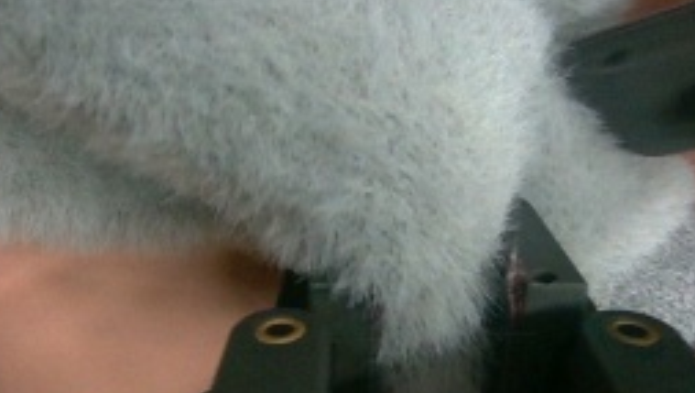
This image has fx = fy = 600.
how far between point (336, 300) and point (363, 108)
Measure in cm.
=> Roughly 2.7 cm in a straight line.
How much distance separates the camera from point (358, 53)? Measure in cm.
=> Close to 8.4 cm.
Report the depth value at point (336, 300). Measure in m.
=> 0.083 m, roughly.
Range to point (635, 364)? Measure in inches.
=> I'd say 2.5 in.
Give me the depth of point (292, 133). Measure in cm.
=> Close to 8.2 cm.
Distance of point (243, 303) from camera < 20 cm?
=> Yes.
